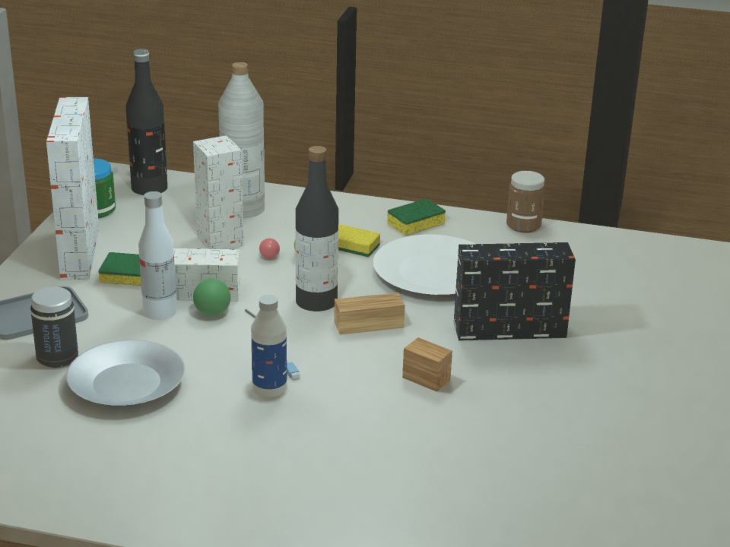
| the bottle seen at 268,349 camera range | 217 cm |
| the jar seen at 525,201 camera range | 269 cm |
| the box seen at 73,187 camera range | 243 cm |
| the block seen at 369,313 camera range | 237 cm |
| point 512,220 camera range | 272 cm |
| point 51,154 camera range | 240 cm |
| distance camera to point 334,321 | 241 cm |
